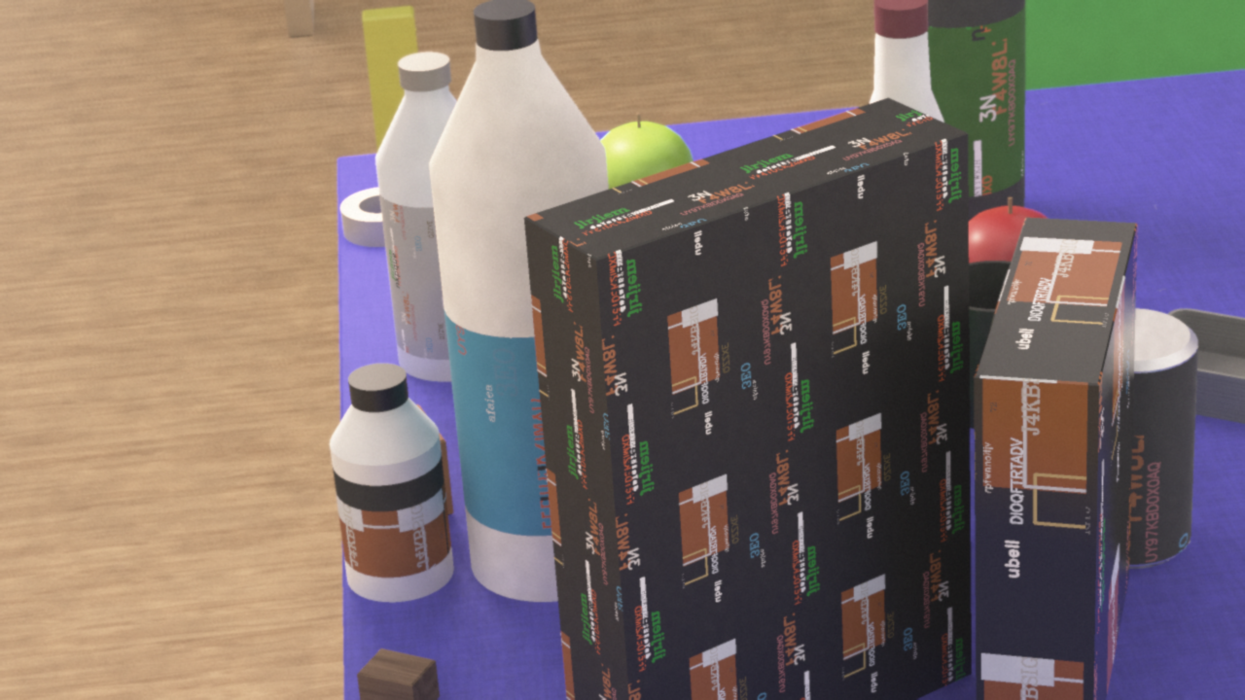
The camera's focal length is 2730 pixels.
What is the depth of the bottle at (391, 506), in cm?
143.9
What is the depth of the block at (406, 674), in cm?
133.1
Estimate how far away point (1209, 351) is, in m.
1.613
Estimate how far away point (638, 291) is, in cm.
113.3
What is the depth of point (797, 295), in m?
1.184
